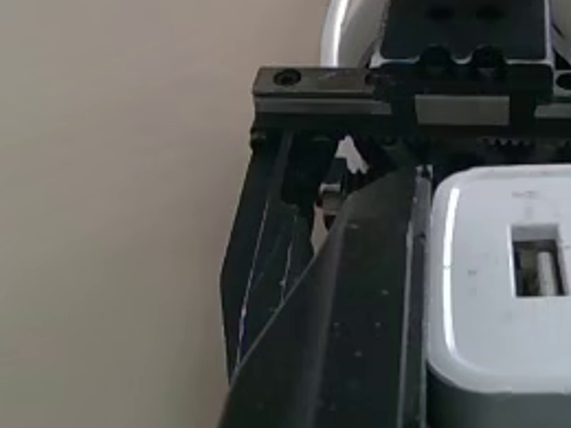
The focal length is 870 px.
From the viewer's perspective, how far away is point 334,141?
185 mm

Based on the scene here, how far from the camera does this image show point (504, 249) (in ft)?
0.271

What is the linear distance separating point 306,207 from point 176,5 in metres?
0.212

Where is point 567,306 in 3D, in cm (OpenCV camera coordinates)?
(2.5, 0.8, 7.5)

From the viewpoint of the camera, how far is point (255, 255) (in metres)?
0.165

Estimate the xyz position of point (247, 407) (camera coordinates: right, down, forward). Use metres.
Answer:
(-0.003, 0.014, 0.067)

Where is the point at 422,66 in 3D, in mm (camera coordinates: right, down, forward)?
(28, -30, 174)

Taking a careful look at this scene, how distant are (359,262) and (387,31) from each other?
11.3 centimetres

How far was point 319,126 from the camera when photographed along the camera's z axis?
7.15 inches

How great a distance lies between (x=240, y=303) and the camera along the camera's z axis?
0.159 m

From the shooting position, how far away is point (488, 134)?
17.6 centimetres

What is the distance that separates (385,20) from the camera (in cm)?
18.5

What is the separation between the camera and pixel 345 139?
0.189 m

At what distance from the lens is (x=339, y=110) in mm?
179
